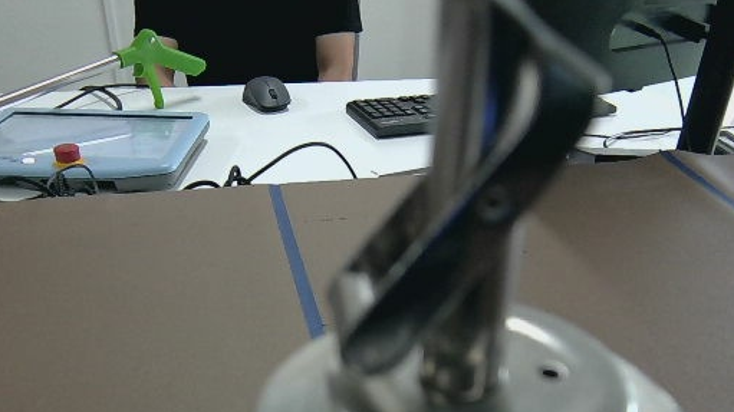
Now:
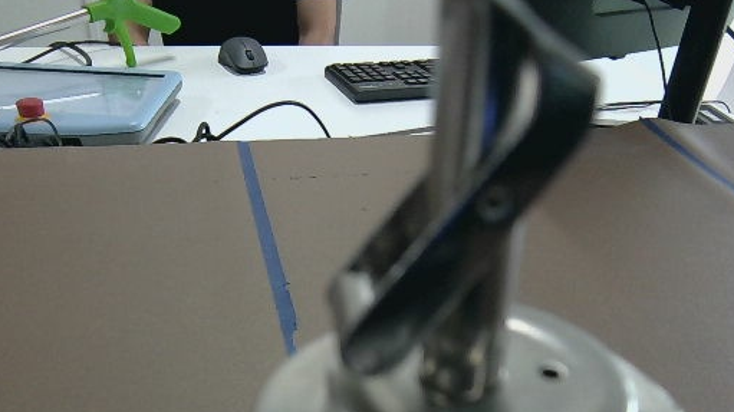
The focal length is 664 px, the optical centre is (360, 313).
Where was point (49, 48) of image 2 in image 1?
[80, 92]
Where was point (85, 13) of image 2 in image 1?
[116, 59]
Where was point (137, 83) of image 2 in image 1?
[166, 125]
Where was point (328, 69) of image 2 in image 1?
[349, 105]
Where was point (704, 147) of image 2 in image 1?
[724, 177]
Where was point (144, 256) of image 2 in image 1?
[185, 301]
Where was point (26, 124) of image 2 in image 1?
[65, 170]
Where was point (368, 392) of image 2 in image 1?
moved
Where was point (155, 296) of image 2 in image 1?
[198, 340]
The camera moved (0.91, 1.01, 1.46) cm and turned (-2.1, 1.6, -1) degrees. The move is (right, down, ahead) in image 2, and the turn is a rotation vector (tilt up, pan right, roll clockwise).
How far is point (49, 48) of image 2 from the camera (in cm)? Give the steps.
In image 1: (80, 92)
Lens distortion: small
With the camera's turn undone = (80, 92) rotated by (2.1, -1.6, 1) degrees = (58, 57)
Shift in x = 58 − 49 = 9 px, too small to triangulate
Depth by eye ≈ 104.1 cm
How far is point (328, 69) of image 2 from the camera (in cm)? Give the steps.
In image 1: (349, 105)
Lens distortion: small
With the camera's turn undone = (349, 105) rotated by (2.1, -1.6, 1) degrees = (334, 77)
Shift in y = 77 − 69 = 8 px, too small to triangulate
Depth by eye ≈ 104.7 cm
